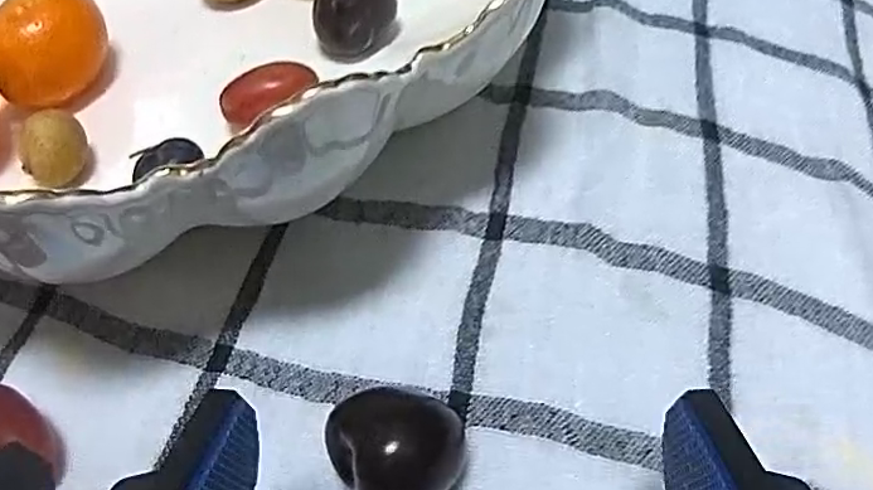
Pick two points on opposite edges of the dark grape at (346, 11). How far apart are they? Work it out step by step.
Physical size ≈ 2.6 cm
Edges: (313, 11), (396, 11)
Size in pixels = 396 − 313 = 83 px
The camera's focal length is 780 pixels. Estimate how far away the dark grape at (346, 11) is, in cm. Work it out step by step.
Depth = focal length × physical size ÷ size in pixels = 780 × 2.6 ÷ 83 = 24.4 cm
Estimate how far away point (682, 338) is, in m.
0.173
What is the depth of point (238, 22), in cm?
26.0
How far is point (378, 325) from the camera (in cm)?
18.3
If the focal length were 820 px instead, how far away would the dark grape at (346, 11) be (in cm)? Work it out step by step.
Depth = focal length × physical size ÷ size in pixels = 820 × 2.6 ÷ 83 = 25.7 cm
